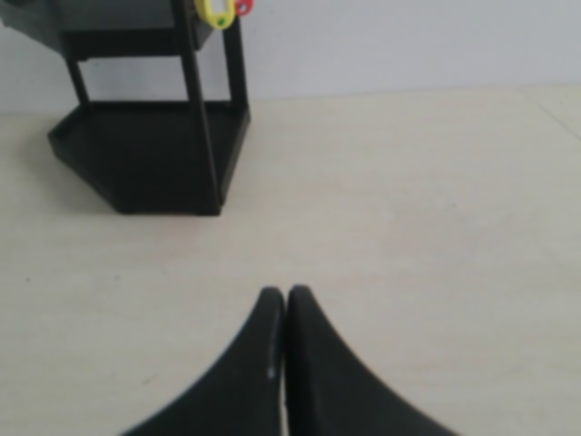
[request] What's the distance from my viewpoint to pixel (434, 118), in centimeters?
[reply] About 59.9 centimeters
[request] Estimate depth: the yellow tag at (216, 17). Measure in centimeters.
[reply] About 36.7 centimeters
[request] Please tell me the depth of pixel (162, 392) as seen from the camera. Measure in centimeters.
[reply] About 29.3 centimeters
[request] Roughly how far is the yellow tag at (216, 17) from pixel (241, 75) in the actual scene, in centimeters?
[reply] About 21.8 centimeters
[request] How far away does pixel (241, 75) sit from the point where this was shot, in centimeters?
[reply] About 58.5 centimeters
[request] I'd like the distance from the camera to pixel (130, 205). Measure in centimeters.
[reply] About 44.8 centimeters
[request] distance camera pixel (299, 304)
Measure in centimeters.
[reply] About 10.3 centimeters
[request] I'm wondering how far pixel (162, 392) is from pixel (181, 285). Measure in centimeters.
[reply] About 9.5 centimeters
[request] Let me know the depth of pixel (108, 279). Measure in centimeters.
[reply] About 38.0 centimeters
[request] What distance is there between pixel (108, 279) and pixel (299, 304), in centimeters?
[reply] About 31.9 centimeters
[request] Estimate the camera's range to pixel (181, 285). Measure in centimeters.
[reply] About 37.0 centimeters
